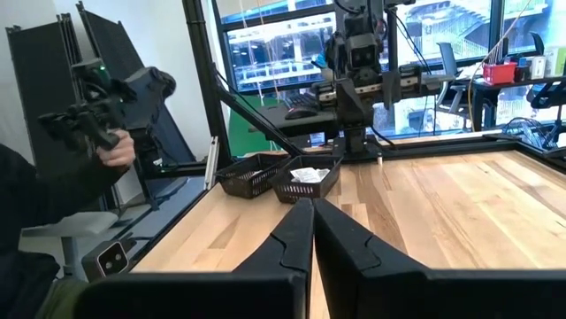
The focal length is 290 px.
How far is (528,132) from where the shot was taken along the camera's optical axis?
2500 mm

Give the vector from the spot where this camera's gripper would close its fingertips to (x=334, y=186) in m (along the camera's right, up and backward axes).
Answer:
(0.087, -0.040, -0.509)

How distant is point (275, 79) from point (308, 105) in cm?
238.3

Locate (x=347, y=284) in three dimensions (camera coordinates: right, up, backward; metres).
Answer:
(0.013, -0.029, -0.066)

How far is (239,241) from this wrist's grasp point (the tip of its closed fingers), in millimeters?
388

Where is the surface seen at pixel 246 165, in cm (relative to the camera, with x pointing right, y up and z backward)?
(-11.1, -1.5, -73.7)

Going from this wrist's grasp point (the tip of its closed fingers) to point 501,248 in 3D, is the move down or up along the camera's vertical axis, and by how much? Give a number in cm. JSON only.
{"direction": "down", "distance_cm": 9.6}

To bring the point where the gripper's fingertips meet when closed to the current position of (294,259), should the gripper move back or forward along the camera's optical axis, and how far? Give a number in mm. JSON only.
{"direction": "back", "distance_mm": 47}

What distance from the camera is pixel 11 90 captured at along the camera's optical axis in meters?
2.145

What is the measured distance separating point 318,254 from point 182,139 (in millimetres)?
3445

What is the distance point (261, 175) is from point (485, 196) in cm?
42.2

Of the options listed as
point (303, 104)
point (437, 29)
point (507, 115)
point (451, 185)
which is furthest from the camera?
point (437, 29)

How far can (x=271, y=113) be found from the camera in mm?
1228

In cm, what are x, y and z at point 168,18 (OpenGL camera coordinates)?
(-132.0, 153.8, -309.8)

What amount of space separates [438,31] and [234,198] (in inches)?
133.71

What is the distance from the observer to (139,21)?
297.9cm

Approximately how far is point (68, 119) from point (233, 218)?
1.069 ft

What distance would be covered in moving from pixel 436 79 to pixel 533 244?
812mm

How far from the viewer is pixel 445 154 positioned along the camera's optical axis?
699mm

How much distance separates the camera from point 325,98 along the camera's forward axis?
521 millimetres

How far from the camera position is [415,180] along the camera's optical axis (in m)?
0.592

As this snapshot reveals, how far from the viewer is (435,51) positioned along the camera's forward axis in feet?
10.426

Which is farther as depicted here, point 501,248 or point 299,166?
point 299,166

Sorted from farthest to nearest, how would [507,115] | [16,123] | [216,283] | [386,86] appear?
1. [507,115]
2. [16,123]
3. [386,86]
4. [216,283]

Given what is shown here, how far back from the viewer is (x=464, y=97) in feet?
8.638

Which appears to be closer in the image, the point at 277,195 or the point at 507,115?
the point at 277,195

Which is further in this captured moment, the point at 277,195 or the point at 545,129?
the point at 545,129
